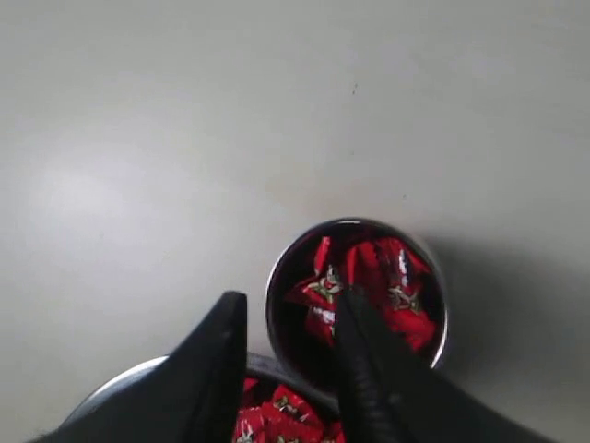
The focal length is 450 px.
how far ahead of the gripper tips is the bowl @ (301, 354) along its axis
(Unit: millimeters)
41
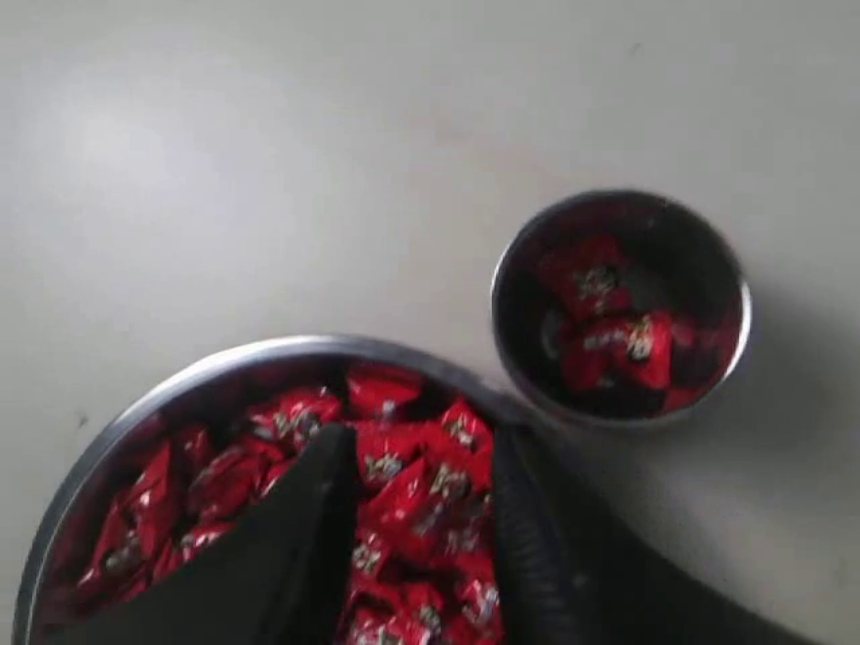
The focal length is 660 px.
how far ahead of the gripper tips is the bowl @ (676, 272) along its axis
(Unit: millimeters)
90
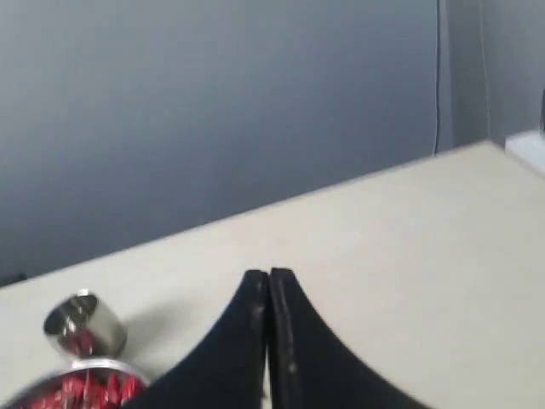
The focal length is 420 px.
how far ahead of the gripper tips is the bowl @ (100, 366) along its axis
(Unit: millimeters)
268
